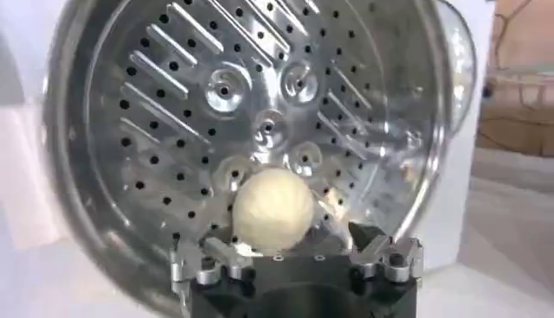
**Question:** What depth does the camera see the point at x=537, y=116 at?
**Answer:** ~1752 mm

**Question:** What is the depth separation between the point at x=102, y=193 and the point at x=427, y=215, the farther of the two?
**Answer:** ~410 mm

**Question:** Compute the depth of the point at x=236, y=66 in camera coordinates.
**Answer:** ~236 mm

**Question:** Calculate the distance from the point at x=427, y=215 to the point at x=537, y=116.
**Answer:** ~1779 mm

